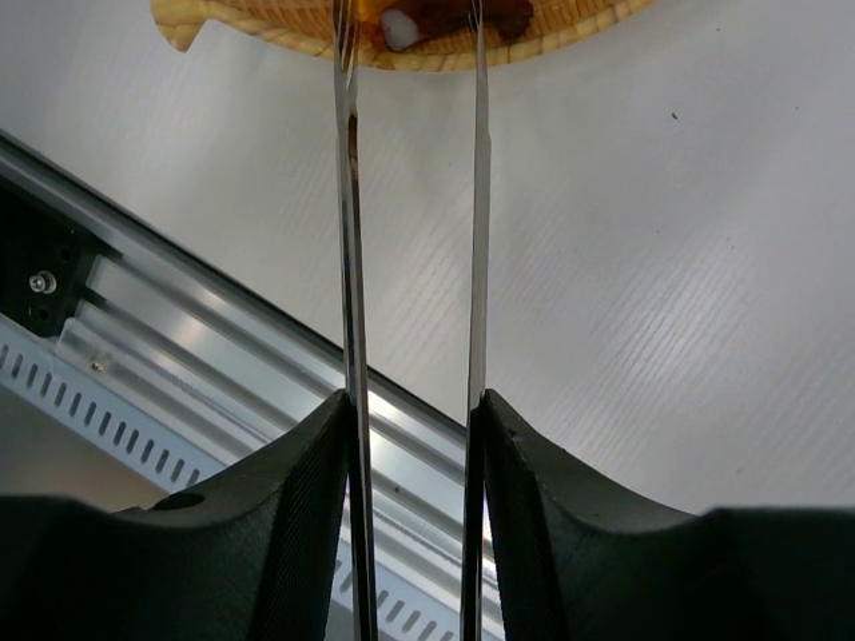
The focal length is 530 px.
To bring the tool in line with the woven tray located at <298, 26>, nudge it left.
From the end effector fingertips to the food located at <410, 23> it is fifteen centimetres.
The gripper's remaining advance to be level with the woven tray is sixteen centimetres.
